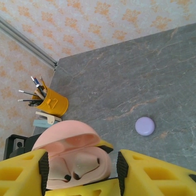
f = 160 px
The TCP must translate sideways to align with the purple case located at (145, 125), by 16.1 cm to the right.
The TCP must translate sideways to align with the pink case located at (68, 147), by 1.0 cm to the left.
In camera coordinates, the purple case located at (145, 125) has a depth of 41.1 cm.
